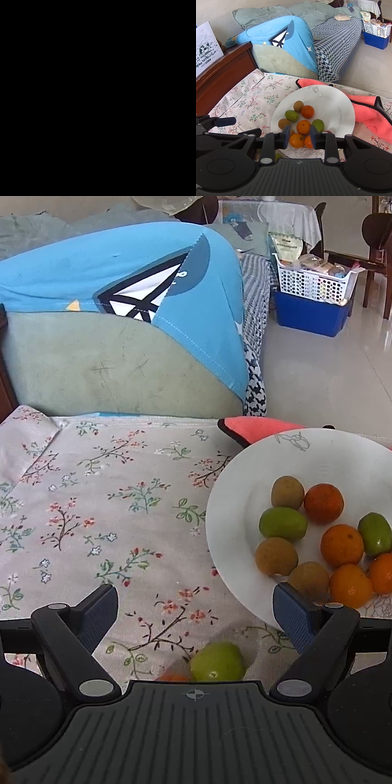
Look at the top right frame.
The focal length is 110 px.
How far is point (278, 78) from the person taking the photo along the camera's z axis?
1.538 feet

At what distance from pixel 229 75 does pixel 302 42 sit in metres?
0.340

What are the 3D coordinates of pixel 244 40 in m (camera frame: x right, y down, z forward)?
(-0.253, -0.292, 0.477)

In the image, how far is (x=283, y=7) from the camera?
2.741 feet

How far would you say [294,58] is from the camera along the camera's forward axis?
38.8 cm

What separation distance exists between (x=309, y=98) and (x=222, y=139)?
0.235 m

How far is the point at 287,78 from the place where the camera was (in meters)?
0.443

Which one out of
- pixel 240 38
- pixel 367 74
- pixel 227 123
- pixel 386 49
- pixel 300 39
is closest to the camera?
pixel 227 123

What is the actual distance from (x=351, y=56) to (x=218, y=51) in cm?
102.5

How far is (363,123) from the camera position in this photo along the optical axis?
0.225m

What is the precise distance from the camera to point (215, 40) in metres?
0.366

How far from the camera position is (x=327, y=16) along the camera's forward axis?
45.62 inches

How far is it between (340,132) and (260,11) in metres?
0.991

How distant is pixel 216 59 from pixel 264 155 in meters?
0.522

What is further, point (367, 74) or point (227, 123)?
point (367, 74)

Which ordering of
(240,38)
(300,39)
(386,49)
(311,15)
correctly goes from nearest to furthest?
(300,39)
(240,38)
(311,15)
(386,49)

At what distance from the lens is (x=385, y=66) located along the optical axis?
825 millimetres

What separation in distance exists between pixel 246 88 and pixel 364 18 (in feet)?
5.344

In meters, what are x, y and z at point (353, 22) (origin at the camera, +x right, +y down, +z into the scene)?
(0.708, -0.925, 0.989)

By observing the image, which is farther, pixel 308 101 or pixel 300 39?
pixel 300 39

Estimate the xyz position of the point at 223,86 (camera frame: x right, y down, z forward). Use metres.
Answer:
(-0.307, -0.052, 0.422)

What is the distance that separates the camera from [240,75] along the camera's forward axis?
48.4 cm

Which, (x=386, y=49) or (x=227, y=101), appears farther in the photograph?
(x=386, y=49)
